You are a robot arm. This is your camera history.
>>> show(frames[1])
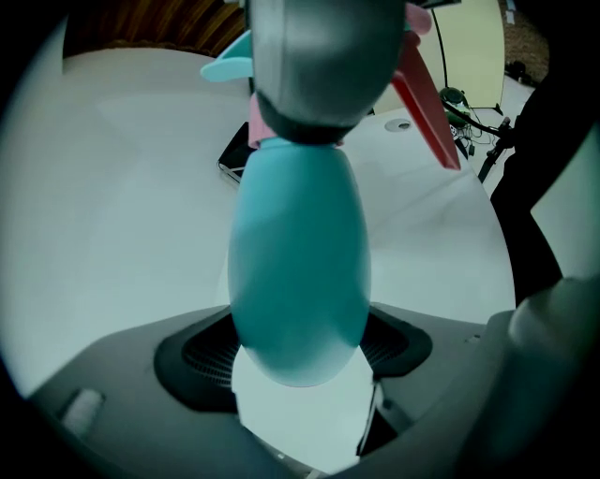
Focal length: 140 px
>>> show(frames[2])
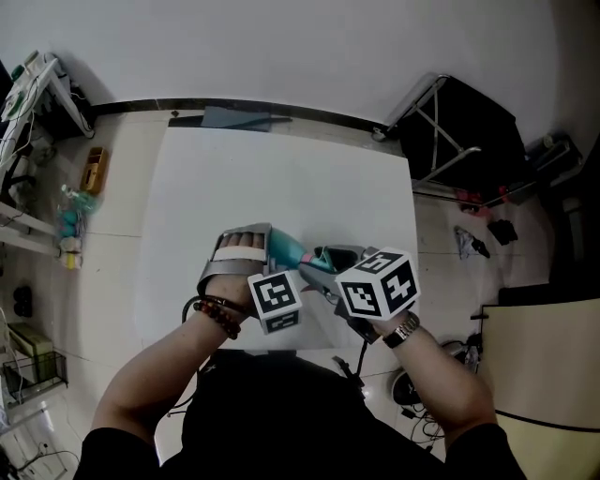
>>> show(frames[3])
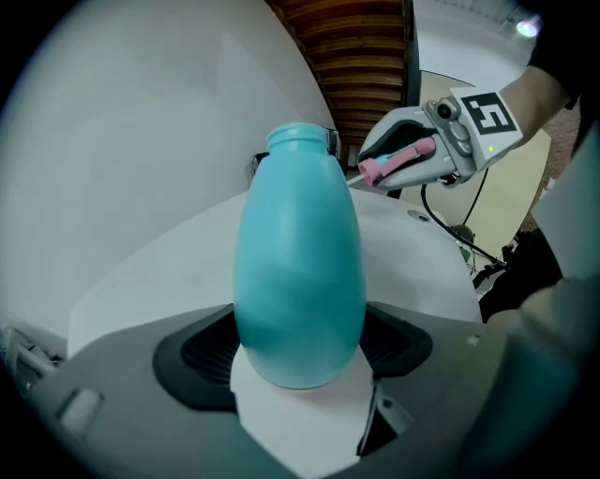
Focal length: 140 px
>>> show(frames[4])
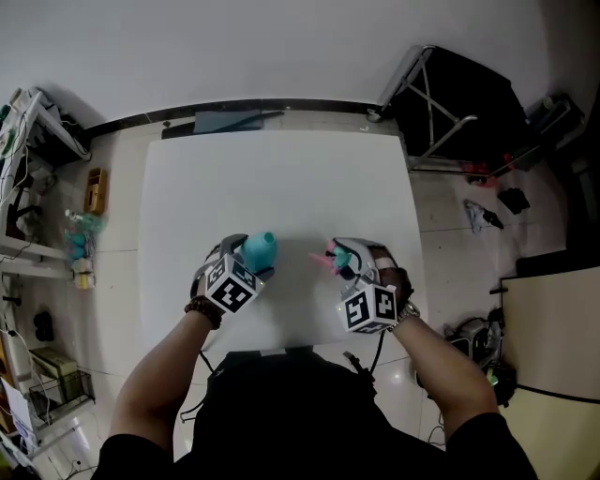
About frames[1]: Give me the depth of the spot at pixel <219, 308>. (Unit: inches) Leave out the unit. 2.6
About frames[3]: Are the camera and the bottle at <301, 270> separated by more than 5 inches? No.
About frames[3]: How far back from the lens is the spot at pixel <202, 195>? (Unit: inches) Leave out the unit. 34.0
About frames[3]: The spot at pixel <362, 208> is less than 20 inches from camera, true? Yes.
